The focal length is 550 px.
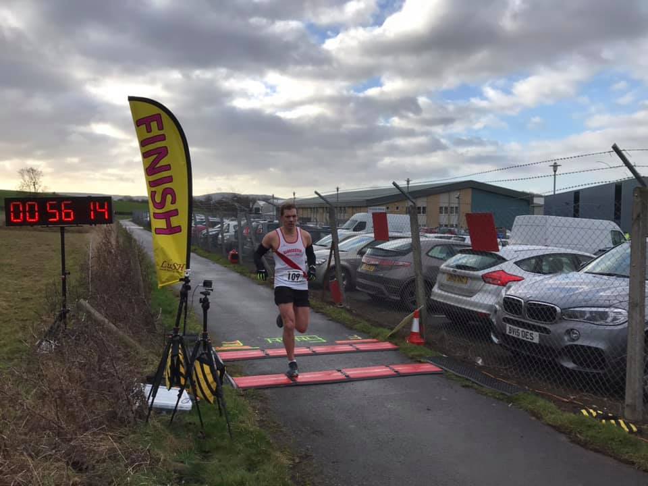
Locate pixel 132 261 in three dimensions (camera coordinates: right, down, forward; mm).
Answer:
(-3431, 333, 9930)

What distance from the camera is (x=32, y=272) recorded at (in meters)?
16.8

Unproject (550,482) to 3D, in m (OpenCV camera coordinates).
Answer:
(1.55, 1.64, 3.79)

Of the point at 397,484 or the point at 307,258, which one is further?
the point at 307,258

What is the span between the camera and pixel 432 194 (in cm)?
2830

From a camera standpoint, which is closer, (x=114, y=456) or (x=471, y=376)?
(x=114, y=456)

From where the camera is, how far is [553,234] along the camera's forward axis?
1481 centimetres

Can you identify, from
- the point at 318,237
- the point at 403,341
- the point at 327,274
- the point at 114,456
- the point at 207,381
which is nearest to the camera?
the point at 114,456

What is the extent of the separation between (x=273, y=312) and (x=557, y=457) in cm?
697

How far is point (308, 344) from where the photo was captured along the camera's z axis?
7875 millimetres

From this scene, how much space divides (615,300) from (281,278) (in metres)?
3.39

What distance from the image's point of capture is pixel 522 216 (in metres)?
15.3

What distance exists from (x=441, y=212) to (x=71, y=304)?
25.7 metres

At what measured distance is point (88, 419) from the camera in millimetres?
3643

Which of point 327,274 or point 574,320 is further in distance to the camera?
point 327,274

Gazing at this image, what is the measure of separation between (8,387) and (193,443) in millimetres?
1319

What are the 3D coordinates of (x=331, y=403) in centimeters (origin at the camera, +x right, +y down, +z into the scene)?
(7, 155, 536)

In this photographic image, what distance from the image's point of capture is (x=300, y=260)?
6016 millimetres

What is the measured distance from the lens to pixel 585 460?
415cm

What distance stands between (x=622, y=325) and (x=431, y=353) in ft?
8.29

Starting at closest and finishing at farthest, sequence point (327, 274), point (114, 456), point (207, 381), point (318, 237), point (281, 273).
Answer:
point (114, 456), point (207, 381), point (281, 273), point (327, 274), point (318, 237)

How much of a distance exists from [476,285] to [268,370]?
3225mm

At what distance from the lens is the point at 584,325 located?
18.0 feet
